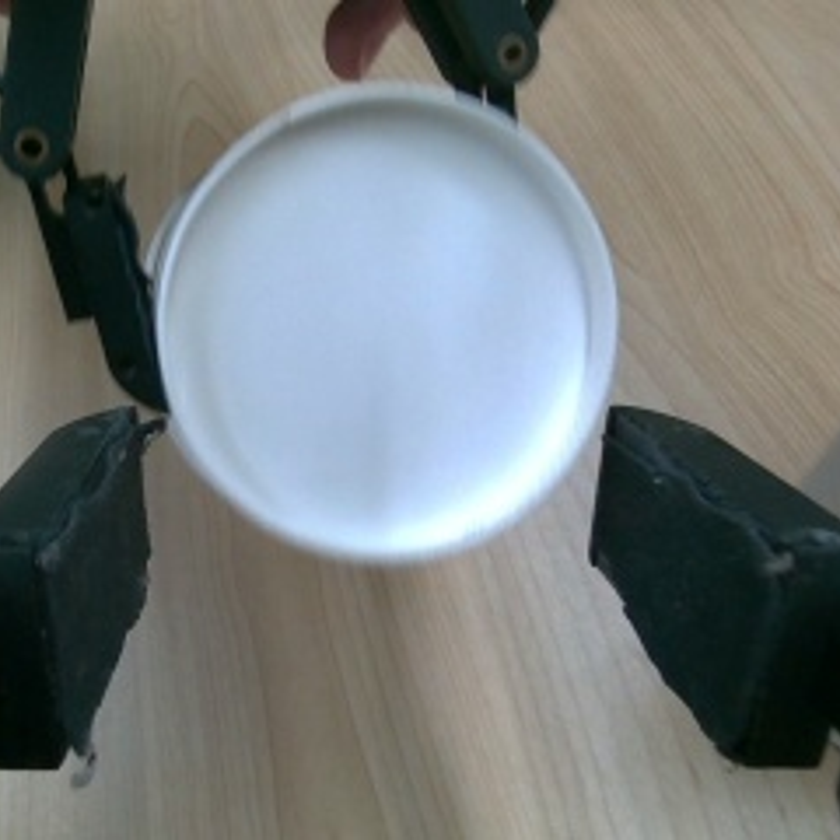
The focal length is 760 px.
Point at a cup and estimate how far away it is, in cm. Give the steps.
Pixel: (379, 257)
Opposite edges: (221, 160), (550, 489)
Apparent size = sqrt((550 - 221)**2 + (489 - 160)**2) = 465 px
Real size ~ 6.7 cm
Depth = focal length * real size / apparent size = 760 * 6.7 / 465 = 11.0 cm
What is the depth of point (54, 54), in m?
0.11
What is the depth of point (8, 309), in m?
0.28
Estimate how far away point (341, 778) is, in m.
0.17
